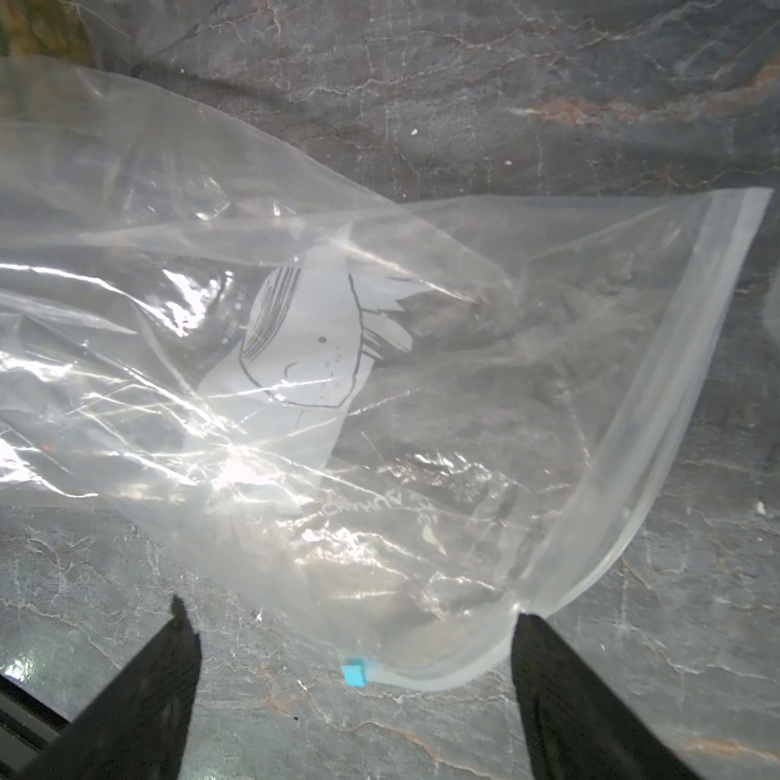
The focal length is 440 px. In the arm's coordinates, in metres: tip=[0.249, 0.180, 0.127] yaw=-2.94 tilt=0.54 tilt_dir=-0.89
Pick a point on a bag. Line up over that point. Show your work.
Bag: pixel (340, 450)
Where the gripper would land: (423, 506)
Gap right in the image ≈ -0.040 m
Gap up in the image ≈ 0.024 m
Image right, in the arm's axes = (cos(yaw), sin(yaw)) = (cos(-2.94), sin(-2.94)) = (-0.980, -0.200)
Image up, in the arm's axes = (-sin(yaw), cos(yaw)) = (0.200, -0.980)
Move = gap right × image right + gap up × image up = -0.040 × (-0.980, -0.200) + 0.024 × (0.200, -0.980) = (0.044, -0.016) m
New position = tip + move = (0.249, 0.180) + (0.044, -0.016) = (0.293, 0.164) m
Distance to move = √(0.044² + (-0.016)²) = 0.047 m
Lined up before moving (within 0.02 m)? 0.047 ≥ 0.02, so no
